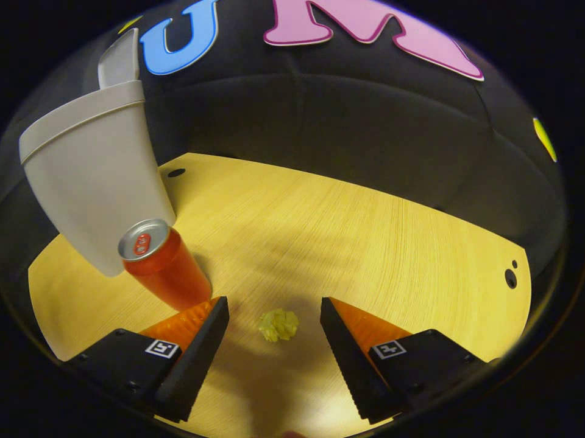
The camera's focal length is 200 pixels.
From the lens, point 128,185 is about 19.2 cm away.
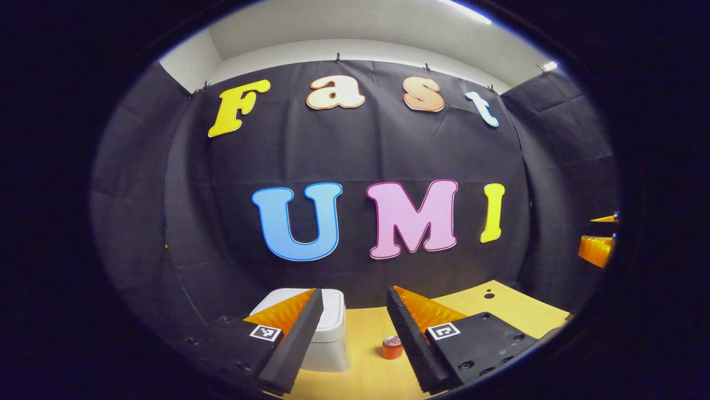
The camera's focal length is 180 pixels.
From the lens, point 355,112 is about 61.9 cm away.
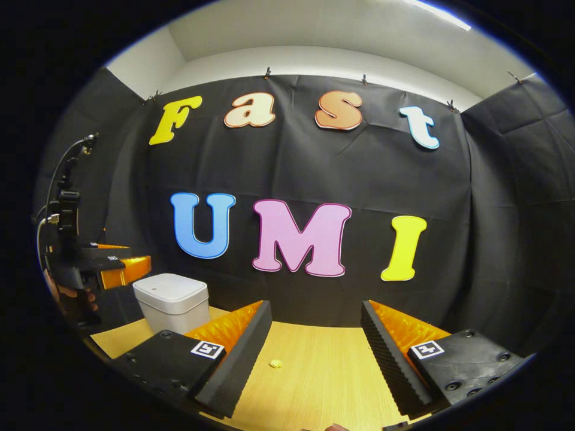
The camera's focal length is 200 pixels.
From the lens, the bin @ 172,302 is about 39.5 cm away.
